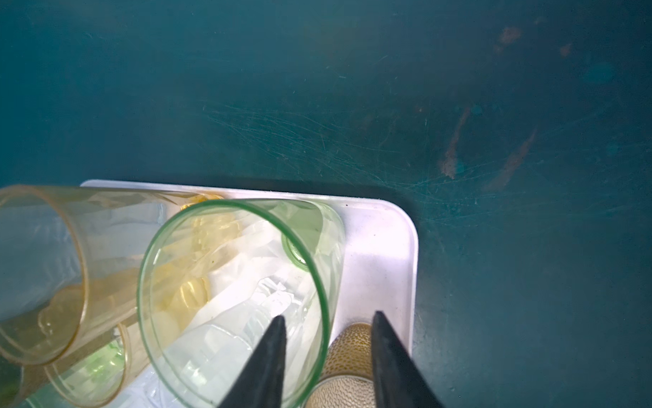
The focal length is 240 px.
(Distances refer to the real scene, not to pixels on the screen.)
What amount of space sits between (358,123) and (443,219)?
109 millimetres

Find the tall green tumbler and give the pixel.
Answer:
[235,297]

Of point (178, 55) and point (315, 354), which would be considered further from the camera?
point (178, 55)

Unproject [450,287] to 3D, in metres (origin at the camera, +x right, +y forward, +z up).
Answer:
(0.107, 0.213, -0.066)

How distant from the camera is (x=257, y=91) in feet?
0.771

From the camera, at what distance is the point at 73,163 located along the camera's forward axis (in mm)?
288

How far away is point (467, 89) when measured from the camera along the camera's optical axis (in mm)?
199

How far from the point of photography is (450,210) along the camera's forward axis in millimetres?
208

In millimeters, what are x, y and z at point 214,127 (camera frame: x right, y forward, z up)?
(-117, 247, 75)

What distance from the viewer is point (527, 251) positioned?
0.199 metres

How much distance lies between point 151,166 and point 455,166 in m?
0.312

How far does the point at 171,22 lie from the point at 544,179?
0.384 m

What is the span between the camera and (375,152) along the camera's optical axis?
0.713 feet

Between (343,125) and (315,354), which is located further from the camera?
(343,125)

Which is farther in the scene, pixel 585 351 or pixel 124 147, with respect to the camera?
pixel 124 147

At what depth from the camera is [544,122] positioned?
19.0 centimetres

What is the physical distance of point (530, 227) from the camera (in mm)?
197

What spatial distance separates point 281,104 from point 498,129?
19.2 cm
